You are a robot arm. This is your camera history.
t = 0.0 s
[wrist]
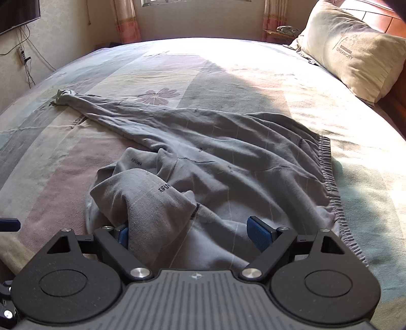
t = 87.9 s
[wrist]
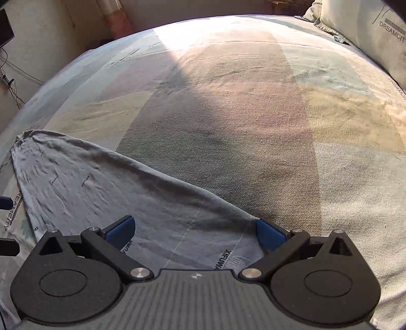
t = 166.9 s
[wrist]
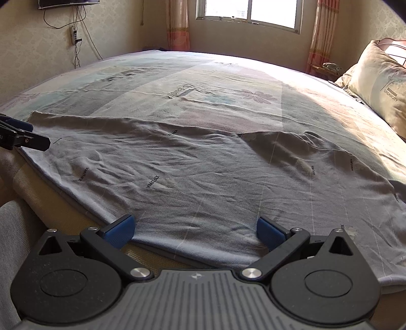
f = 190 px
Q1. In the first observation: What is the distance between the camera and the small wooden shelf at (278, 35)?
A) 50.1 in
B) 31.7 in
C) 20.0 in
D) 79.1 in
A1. A)

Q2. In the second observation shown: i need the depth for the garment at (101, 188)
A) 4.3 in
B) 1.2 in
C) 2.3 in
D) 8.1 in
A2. D)

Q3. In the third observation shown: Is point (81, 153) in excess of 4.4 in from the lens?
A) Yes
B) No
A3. A)

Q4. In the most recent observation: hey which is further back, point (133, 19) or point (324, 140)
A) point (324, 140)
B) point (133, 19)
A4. B)

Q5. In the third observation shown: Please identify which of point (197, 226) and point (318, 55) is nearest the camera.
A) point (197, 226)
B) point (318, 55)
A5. A)

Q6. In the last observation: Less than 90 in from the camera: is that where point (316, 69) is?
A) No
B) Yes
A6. B)

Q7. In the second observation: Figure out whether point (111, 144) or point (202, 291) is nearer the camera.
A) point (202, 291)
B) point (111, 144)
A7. A)

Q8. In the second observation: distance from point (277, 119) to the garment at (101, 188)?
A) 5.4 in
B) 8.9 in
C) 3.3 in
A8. B)

